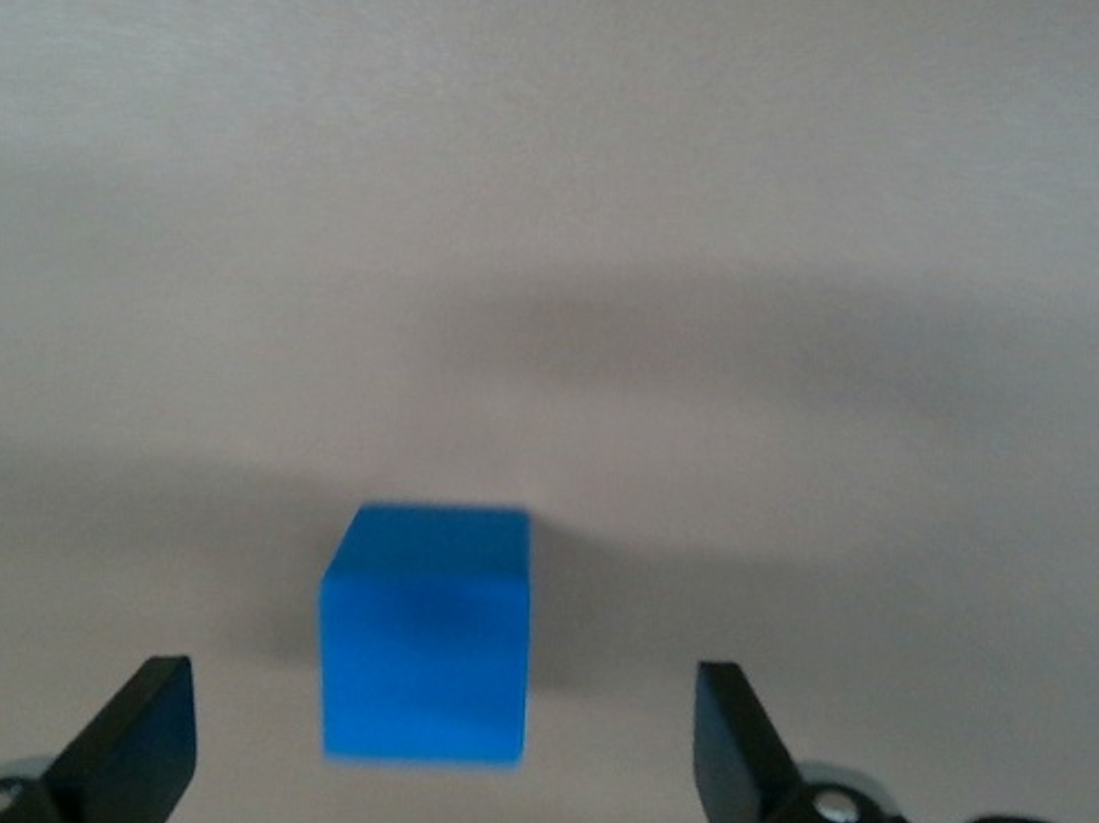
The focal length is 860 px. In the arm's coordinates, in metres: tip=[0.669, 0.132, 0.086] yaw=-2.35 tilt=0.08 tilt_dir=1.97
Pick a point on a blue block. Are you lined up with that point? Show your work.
Blue block: at (428, 632)
Spot straight below the gripper: (468, 588)
Error right in the image ≈ -0.010 m
Error up in the image ≈ -0.011 m
Image right, in the arm's axes = (cos(yaw), sin(yaw)) = (cos(-2.35), sin(-2.35)) = (-0.703, -0.711)
Image up, in the arm's axes = (-sin(yaw), cos(yaw)) = (0.711, -0.703)
Move = error right × image right + error up × image up = -0.010 × (-0.703, -0.711) + (-0.011) × (0.711, -0.703) = (-0.001, 0.015) m
New position = tip + move = (0.669, 0.132) + (-0.001, 0.015) = (0.668, 0.147) m
Length of the move = √((-0.001)² + 0.015²) = 0.015 m
Lined up (within 0.02 m)? 0.015 < 0.02, so yes
